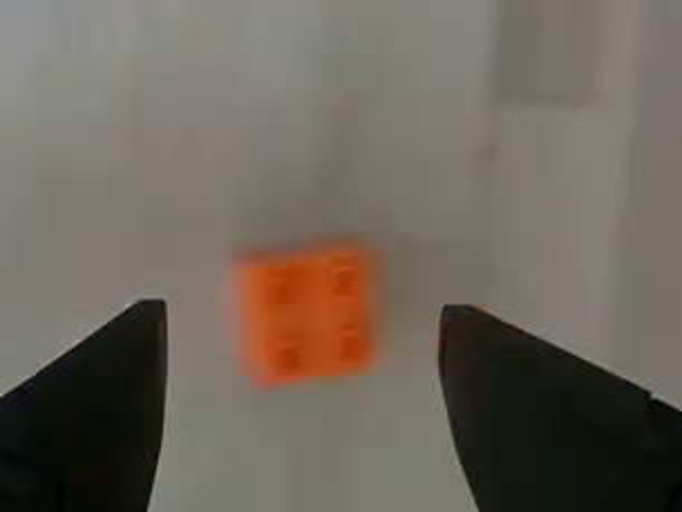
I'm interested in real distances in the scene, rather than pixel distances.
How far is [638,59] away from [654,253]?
0.06 meters

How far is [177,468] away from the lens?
201 millimetres

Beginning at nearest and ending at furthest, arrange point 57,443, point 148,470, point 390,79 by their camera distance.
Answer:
point 57,443 → point 148,470 → point 390,79

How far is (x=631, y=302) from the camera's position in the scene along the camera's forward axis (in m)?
0.24

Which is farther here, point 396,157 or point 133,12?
point 396,157

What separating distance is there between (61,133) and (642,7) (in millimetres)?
173

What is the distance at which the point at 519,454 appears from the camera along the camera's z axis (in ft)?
0.28

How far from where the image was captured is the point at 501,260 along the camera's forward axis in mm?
224

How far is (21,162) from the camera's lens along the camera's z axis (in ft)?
0.56

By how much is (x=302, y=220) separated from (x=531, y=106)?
75mm

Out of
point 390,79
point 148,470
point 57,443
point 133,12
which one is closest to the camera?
point 57,443

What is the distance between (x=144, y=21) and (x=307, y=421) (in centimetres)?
11.9

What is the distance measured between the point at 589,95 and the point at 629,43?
0.065 ft

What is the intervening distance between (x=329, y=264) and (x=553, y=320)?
0.08 metres

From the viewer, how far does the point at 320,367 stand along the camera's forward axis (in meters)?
0.19

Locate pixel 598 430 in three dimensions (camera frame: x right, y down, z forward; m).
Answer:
(0.023, 0.016, 0.073)

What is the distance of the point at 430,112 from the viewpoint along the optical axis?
8.20 inches

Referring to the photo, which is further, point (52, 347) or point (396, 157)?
point (396, 157)

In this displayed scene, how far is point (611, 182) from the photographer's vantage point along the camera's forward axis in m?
0.23

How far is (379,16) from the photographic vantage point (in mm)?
198

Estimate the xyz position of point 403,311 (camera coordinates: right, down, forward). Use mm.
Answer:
(17, 16, 216)

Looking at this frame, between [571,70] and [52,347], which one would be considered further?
[571,70]

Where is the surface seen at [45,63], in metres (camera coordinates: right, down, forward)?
(-0.073, -0.048, 0.170)
